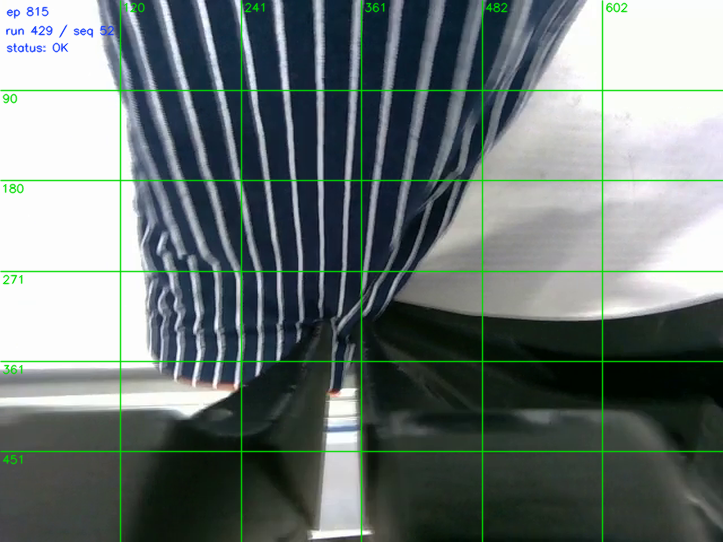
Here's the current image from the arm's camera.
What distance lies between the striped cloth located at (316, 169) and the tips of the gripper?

5.7 cm

